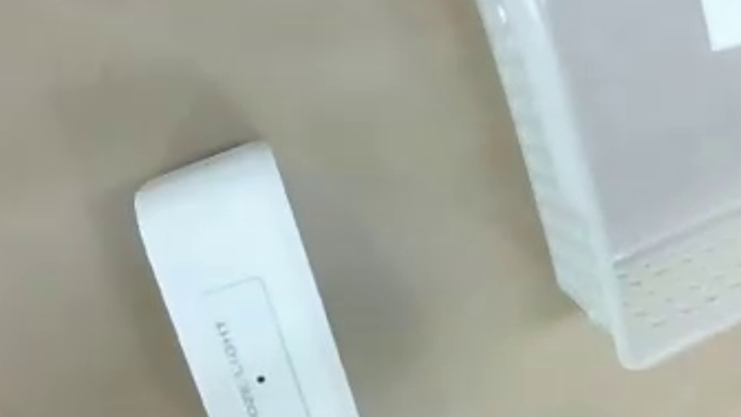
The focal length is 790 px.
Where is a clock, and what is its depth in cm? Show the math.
Position in the image: (256, 343)
Edges: (190, 369), (330, 322)
Span in pixels = √((330 − 190)² + (369 − 322)²) = 148 px
Real span ≈ 4.7 cm
Distance = focal length × real span / span in pixels = 790 × 4.7 / 148 = 25.1 cm
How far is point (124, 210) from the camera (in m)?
0.310
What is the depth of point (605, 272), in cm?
25.6
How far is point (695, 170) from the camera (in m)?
0.329
